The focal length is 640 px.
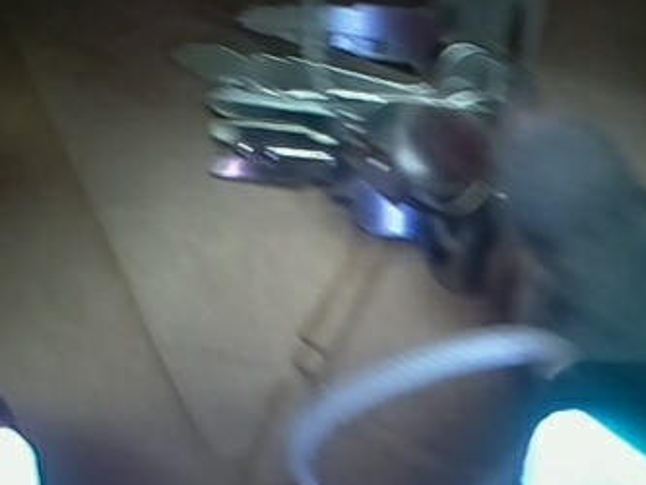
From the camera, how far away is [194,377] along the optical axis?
105 millimetres

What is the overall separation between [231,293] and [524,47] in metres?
0.068

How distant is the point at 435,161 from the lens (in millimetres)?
110

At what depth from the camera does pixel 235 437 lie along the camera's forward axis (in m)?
0.105

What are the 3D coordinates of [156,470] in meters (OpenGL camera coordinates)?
(-0.027, -0.037, -0.103)

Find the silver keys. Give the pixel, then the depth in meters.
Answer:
[367, 97], 0.111 meters

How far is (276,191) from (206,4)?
3.6 centimetres

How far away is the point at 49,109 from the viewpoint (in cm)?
10.6

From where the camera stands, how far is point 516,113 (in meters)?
0.115

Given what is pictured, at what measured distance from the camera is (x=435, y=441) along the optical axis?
0.110 metres

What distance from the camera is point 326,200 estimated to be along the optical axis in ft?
0.364

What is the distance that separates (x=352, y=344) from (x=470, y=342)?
0.067 ft

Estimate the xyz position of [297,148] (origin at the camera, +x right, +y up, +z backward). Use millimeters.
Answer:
(-4, 16, -110)

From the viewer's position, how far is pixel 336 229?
0.364ft

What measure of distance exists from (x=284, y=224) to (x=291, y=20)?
3.6cm
